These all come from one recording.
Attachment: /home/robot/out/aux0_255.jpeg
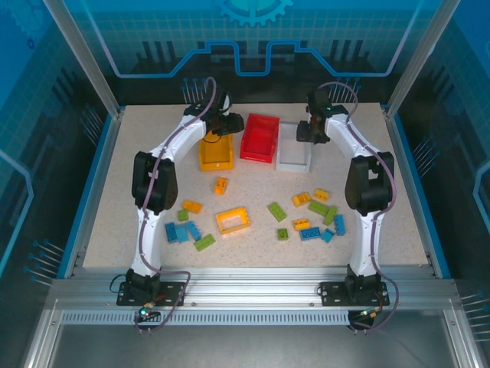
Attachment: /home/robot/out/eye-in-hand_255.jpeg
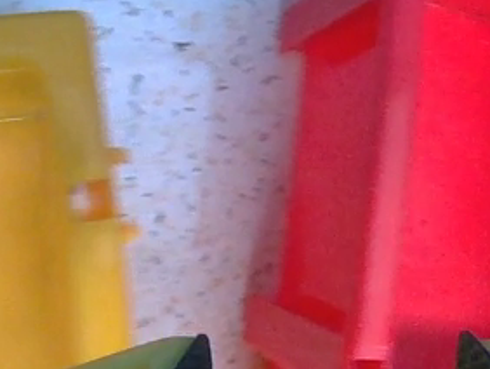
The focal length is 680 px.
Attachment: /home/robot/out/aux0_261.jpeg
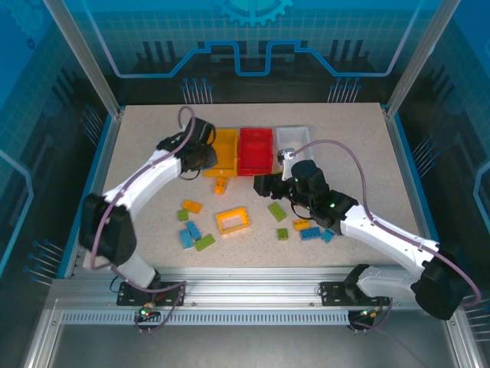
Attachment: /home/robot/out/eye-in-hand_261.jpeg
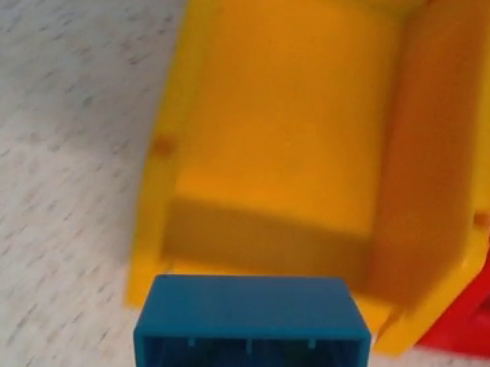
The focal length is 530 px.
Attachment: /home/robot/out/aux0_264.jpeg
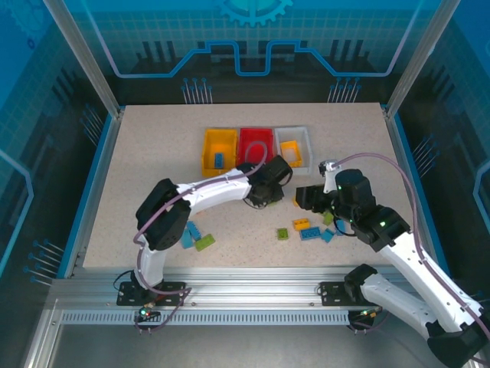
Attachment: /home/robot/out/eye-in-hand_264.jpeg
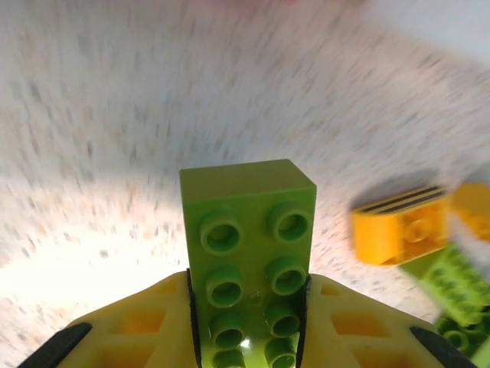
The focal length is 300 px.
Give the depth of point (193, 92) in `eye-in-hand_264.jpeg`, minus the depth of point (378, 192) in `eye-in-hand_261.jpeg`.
-0.120 m
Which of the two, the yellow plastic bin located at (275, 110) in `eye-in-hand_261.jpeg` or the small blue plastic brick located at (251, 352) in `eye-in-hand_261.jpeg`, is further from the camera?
The yellow plastic bin
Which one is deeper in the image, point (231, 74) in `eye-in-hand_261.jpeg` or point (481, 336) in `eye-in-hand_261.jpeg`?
Point (231, 74) in `eye-in-hand_261.jpeg`
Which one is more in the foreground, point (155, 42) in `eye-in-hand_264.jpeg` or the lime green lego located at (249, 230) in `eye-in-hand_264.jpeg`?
The lime green lego located at (249, 230) in `eye-in-hand_264.jpeg`
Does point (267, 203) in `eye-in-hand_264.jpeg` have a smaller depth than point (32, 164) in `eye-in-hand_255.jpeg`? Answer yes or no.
Yes
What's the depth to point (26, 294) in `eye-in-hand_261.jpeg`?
0.222 m
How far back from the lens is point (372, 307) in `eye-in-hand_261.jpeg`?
0.204 m
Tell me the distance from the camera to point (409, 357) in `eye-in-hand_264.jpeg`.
0.052 m
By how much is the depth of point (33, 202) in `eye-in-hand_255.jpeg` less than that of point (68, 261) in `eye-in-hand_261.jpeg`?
0.032 m
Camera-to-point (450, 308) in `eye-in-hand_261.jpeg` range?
0.202 m
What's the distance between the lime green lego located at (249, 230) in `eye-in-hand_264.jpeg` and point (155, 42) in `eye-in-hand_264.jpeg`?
0.097 m
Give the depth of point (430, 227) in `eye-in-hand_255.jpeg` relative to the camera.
0.230 m
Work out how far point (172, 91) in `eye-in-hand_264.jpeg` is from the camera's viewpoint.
0.132 m
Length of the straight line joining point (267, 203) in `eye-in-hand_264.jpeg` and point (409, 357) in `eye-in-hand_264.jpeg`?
0.040 m
